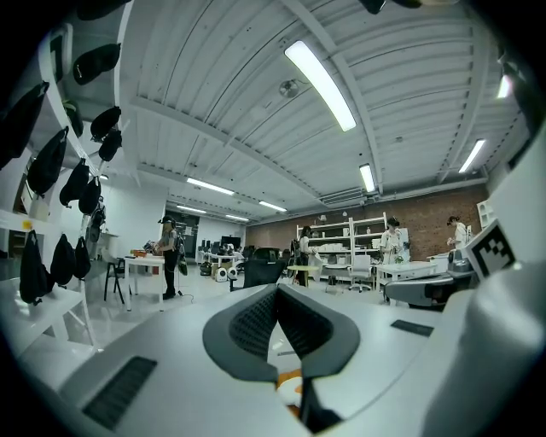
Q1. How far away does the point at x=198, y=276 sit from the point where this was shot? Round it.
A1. Looks like 379 centimeters.

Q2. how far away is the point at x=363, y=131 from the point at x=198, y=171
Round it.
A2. It's about 374 centimeters.

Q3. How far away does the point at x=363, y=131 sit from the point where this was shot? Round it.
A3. Approximately 167 centimeters.

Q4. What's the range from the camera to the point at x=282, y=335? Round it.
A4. About 125 centimeters from the camera.

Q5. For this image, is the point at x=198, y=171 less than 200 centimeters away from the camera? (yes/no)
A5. No.

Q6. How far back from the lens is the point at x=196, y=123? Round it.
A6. About 152 centimeters.

